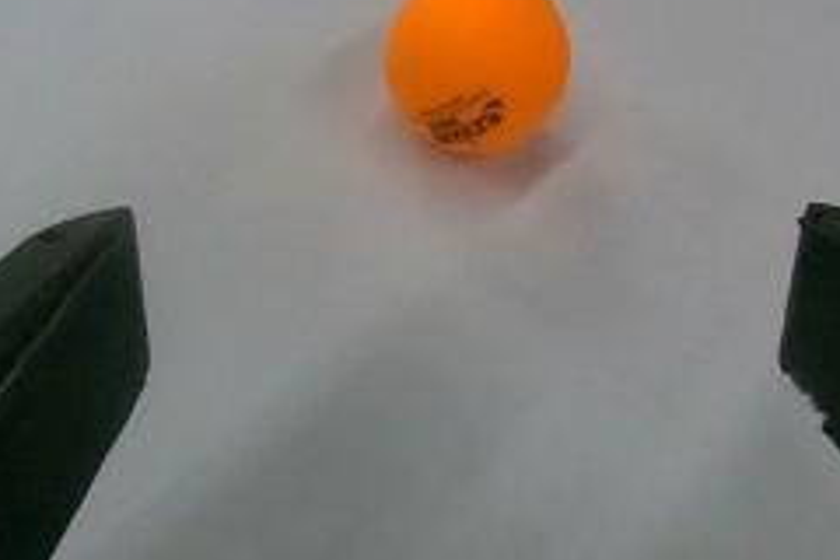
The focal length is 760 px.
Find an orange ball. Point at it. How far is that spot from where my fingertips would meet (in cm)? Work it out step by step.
Where the fingertips would meet: at (454, 246), depth: about 11.4 cm
Orange ball: at (477, 61), depth: about 14.8 cm
Forward = object depth - fingertip depth = 14.8 - 11.4 = 3.4 cm
Right of the fingertips: about 0.8 cm
Down from the fingertips: about -3.4 cm
Total distance = sqrt(forward^2 + right^2 + down^2) = sqrt(3.4^2 + 0.8^2 + (-3.4)^2) = 4.9 cm
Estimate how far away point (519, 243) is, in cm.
16.2
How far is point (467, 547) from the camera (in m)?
0.125
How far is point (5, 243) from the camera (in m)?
0.154
